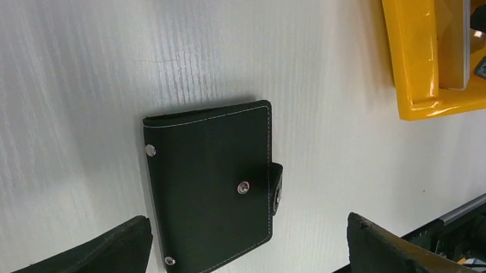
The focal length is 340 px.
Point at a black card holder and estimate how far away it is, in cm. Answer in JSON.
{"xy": [217, 180], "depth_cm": 20.2}
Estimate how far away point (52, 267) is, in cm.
8.7
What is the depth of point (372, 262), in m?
0.116
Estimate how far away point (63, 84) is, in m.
0.154
